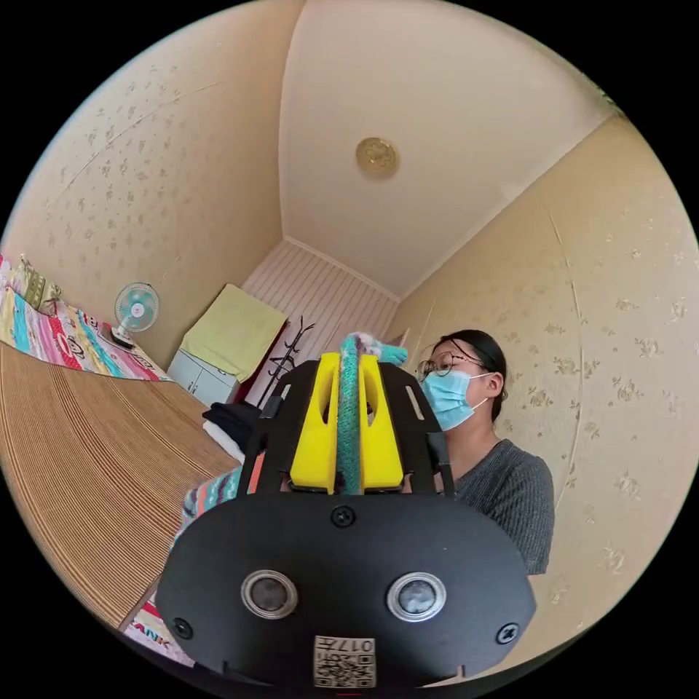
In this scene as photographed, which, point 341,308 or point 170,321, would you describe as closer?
point 170,321

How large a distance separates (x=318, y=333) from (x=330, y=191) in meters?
2.28

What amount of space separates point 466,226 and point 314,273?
2686 millimetres

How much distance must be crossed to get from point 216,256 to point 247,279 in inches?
38.98

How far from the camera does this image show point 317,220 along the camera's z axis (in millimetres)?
2981

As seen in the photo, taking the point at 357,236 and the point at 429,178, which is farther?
the point at 357,236

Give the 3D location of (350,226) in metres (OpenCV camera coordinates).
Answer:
(-0.018, -2.051, 2.887)

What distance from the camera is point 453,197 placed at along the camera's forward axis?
1.80 meters

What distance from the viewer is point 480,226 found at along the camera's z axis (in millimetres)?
1939

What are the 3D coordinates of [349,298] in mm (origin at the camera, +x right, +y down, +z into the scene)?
(-49, -1074, 3754)

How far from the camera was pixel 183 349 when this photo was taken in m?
2.48

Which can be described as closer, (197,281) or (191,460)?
(191,460)

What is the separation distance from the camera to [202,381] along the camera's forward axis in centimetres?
252.7

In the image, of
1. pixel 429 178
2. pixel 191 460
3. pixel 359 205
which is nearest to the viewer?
pixel 191 460

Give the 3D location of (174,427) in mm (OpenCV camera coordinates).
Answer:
(-1113, 446, 958)

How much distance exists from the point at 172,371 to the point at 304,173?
351.8cm

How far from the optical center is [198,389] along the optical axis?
251.4 cm

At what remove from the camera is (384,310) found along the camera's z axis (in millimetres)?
3911

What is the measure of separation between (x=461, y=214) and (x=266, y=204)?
2.80 meters

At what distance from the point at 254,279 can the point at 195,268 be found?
1.32 metres

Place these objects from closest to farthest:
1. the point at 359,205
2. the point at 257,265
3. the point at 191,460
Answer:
the point at 191,460
the point at 359,205
the point at 257,265

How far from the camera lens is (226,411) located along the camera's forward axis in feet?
4.03

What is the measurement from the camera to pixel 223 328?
9.027ft
